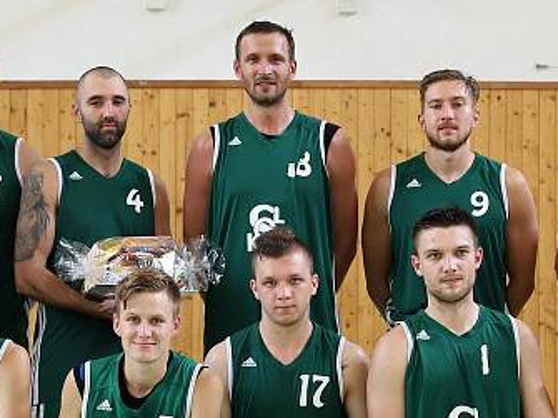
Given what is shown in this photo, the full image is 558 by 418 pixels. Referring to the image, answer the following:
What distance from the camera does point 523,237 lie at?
209 inches

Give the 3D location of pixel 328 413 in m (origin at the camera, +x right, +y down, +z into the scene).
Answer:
(0.15, 0.62, 4.60)

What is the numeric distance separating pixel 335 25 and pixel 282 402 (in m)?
4.85

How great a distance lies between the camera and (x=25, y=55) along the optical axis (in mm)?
8975

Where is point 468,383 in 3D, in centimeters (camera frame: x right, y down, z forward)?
(56, 52, 449)

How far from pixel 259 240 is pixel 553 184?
4849 mm

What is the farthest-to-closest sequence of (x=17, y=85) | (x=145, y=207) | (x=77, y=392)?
(x=17, y=85) > (x=145, y=207) > (x=77, y=392)

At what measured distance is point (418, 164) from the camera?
533 centimetres

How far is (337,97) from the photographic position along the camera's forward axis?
9.05 meters

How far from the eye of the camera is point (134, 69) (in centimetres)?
902

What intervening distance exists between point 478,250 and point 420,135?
14.9 feet

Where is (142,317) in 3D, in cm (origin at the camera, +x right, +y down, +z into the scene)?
(-39, 31, 434)

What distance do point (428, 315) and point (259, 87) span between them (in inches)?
44.9

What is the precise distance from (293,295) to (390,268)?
98 centimetres

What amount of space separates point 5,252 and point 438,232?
1.61m

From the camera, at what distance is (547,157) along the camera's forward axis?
30.1ft

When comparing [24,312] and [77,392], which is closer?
[77,392]

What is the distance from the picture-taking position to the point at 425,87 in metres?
5.19

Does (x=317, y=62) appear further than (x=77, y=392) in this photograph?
Yes

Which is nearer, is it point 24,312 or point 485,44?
point 24,312

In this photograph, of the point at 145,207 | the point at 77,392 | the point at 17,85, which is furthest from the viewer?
the point at 17,85

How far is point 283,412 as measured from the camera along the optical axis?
4.57 meters

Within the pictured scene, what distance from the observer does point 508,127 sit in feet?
30.0
